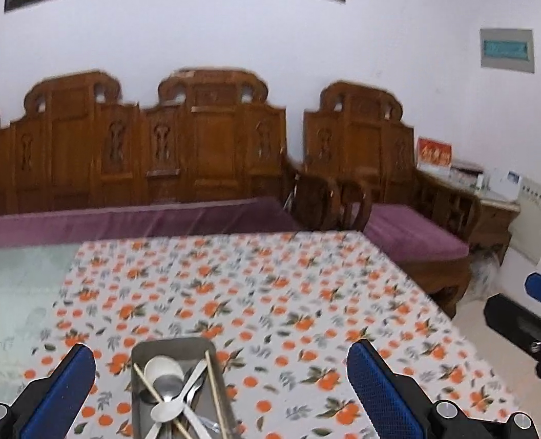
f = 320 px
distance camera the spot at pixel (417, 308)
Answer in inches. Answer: 25.3 in
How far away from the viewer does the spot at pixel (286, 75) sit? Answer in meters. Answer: 1.497 m
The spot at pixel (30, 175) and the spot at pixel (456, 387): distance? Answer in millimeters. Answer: 1776 mm
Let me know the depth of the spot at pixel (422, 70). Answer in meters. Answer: 1.651 m
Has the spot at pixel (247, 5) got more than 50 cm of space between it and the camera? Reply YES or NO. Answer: YES
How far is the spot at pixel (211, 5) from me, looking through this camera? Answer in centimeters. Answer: 128.0 cm
